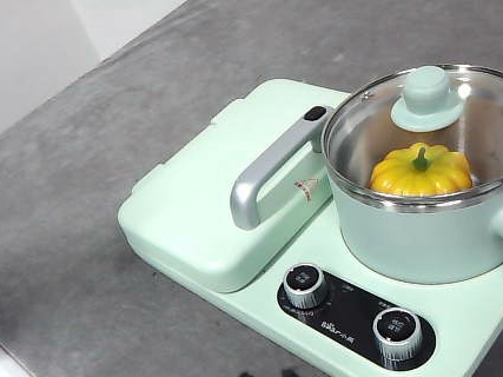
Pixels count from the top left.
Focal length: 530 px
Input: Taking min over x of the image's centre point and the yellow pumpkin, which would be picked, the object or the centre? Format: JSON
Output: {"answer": "the centre"}
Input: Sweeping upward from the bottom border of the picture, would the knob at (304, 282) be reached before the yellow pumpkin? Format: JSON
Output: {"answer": "yes"}
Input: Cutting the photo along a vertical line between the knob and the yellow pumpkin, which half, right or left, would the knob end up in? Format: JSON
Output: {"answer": "left"}
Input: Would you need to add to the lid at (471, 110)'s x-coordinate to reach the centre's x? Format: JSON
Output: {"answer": "no"}
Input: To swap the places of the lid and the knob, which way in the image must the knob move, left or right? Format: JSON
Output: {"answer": "right"}
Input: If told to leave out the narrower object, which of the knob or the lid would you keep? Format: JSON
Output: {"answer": "the lid"}
